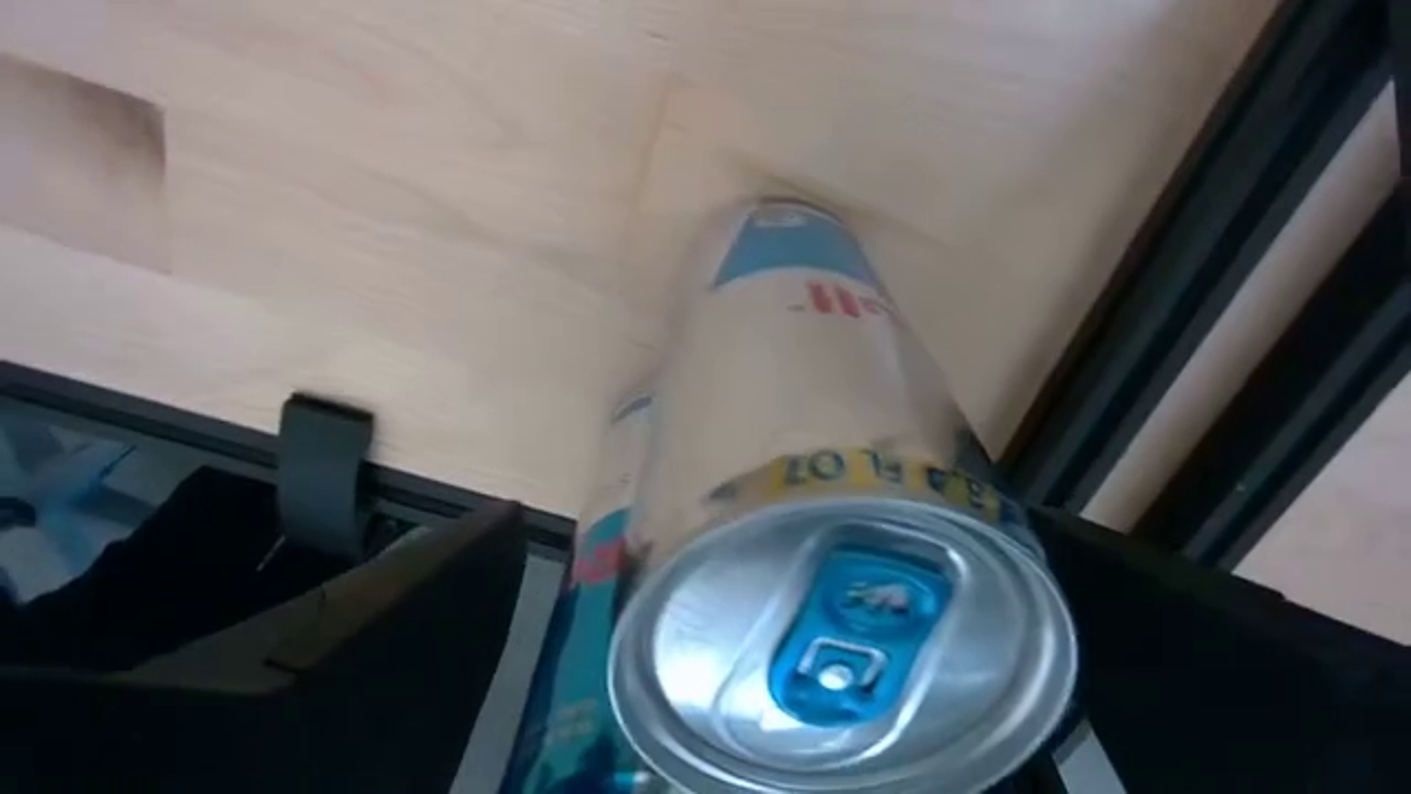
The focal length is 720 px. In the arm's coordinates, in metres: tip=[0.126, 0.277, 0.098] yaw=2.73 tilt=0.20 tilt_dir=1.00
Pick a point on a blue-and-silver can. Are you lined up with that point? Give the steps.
Blue-and-silver can: pixel (845, 660)
Spot straight below the gripper: (775, 522)
Error right in the image ≈ 0.007 m
Error up in the image ≈ 0.005 m (measured parallel to the ground, though from here the point appears below the landing spot)
Image right, in the arm's axes = (cos(yaw), sin(yaw)) = (cos(2.73), sin(2.73)) = (-0.916, 0.400)
Image up, in the arm's axes = (-sin(yaw), cos(yaw)) = (-0.400, -0.916)
Move = error right · image right + error up · image up = 0.007 · (-0.916, 0.400) + 0.005 · (-0.400, -0.916) = (-0.008, -0.002) m
Target = tip + move = (0.126, 0.277) + (-0.008, -0.002) = (0.118, 0.275) m
Distance to move = √((-0.008)² + (-0.002)²) = 0.008 m
Lined up (within 0.02 m)? 0.008 < 0.02, so yes
